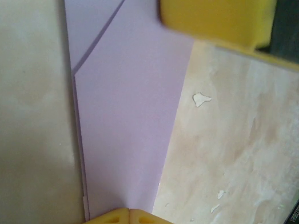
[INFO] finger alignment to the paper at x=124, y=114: 0.001m to the left; 0.044m up
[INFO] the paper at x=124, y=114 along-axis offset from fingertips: 0.009m
